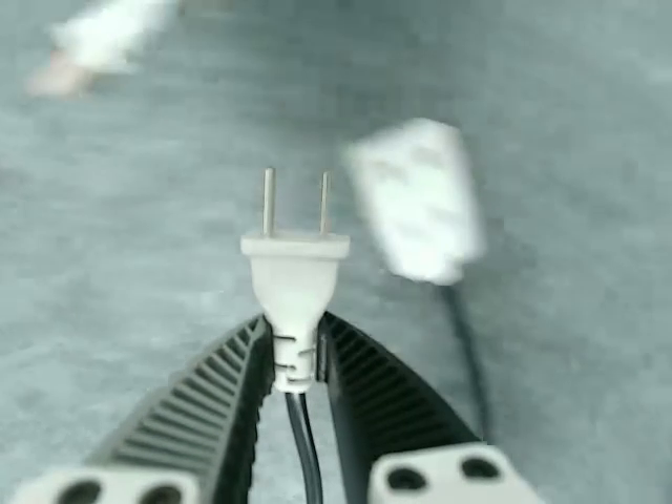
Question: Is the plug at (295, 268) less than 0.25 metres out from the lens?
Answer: yep

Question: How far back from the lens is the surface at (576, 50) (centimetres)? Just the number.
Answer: 15.6

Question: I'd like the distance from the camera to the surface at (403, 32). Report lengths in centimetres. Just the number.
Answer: 15.1

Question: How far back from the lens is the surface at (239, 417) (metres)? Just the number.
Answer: 0.089

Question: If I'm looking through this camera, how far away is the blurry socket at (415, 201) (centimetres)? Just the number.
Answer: 15.4

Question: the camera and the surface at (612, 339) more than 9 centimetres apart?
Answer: yep

